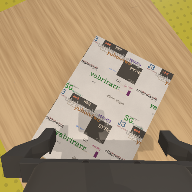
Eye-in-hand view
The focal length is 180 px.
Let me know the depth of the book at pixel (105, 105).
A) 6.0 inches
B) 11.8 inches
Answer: B
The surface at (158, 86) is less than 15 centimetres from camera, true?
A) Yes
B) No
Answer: B
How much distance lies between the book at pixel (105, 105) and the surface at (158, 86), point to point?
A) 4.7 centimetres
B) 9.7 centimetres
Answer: B
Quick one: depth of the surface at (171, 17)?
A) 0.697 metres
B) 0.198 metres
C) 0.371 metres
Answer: C
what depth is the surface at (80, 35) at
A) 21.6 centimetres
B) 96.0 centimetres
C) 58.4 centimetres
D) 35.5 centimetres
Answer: D
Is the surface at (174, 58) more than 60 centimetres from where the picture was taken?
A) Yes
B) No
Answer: B
